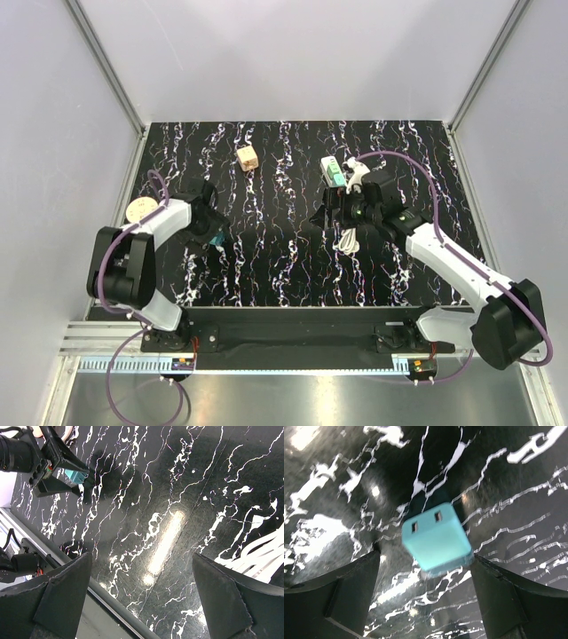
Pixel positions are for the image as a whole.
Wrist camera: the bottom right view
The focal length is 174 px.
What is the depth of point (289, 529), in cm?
12.6
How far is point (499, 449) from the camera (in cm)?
10.6
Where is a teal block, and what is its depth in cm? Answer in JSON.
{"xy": [437, 537], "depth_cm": 11.3}
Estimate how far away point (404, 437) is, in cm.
9.6
